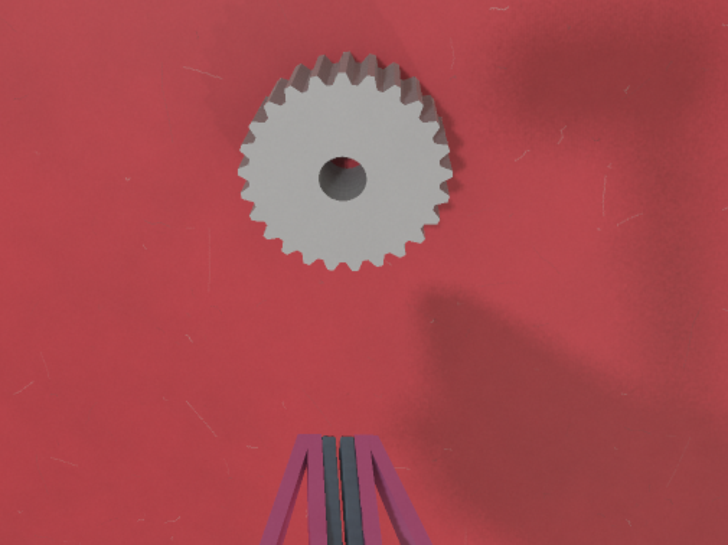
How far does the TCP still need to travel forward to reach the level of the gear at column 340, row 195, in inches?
Estimated 3.0in.
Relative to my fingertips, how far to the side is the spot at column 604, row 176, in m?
Just about 0.078m to the right.
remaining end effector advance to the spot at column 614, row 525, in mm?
59mm more.
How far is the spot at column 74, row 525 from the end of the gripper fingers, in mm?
215mm.
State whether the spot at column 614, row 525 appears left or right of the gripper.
right
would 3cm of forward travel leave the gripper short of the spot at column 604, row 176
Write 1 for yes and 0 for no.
1
